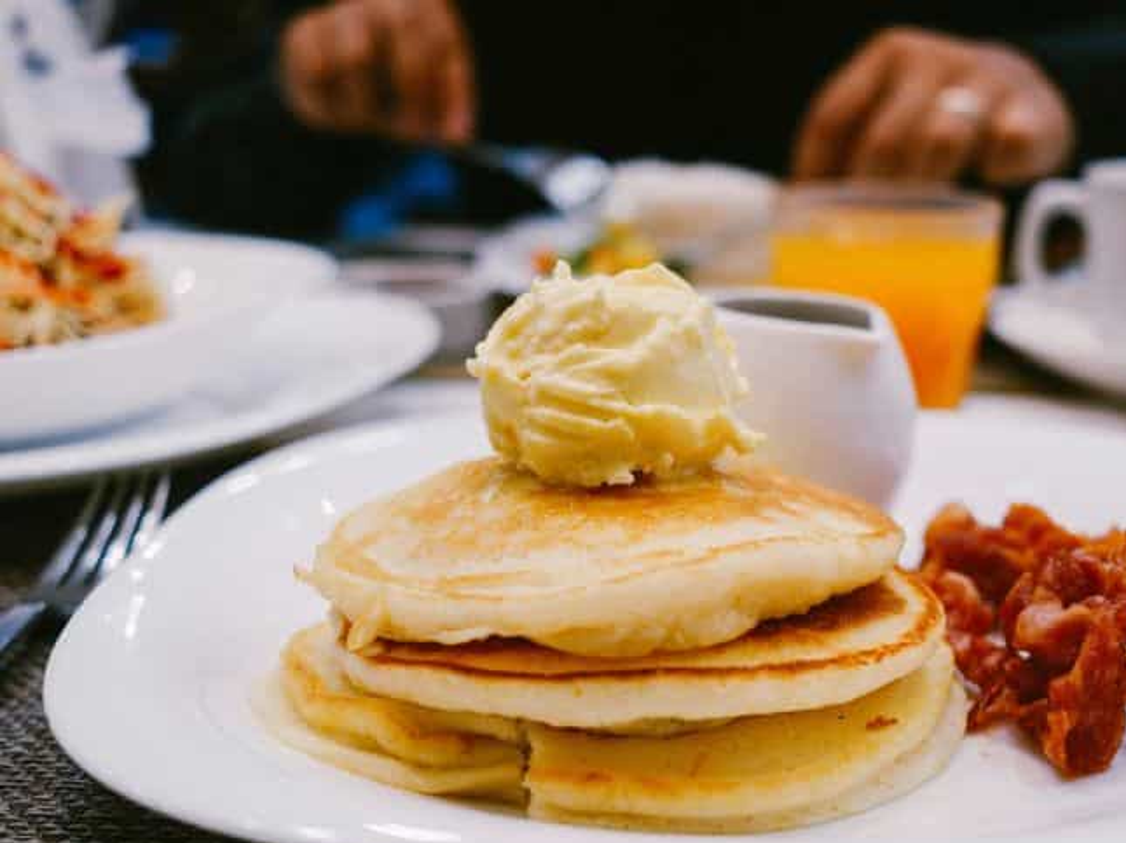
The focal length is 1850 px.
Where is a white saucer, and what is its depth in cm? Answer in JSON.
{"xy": [1121, 362], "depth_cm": 59.9}
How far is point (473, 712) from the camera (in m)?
0.36
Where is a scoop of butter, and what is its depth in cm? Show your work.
Pixel: (610, 377)
Edge pixels: (466, 367), (746, 388)
Apparent size = √((746 - 466)² + (388 - 367)²) = 281 px
Actual size ≈ 6.0 cm
Depth = focal length × actual size / apparent size = 1850 × 6.0 / 281 = 39.5 cm
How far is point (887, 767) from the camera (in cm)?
37.2
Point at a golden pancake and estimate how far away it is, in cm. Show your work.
Pixel: (594, 557)
Edge pixels: (301, 573), (898, 547)
Apparent size = √((898 - 301)² + (573 - 547)²) = 598 px
Actual size ≈ 12.0 cm
Depth = focal length × actual size / apparent size = 1850 × 12.0 / 598 = 37.1 cm
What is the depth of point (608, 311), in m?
0.40
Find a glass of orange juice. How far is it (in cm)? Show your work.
Pixel: (899, 266)
Edge pixels: (789, 189), (981, 325)
Apparent size = √((981 - 789)² + (325 - 189)²) = 235 px
Actual size ≈ 8.0 cm
Depth = focal length × actual size / apparent size = 1850 × 8.0 / 235 = 63.0 cm
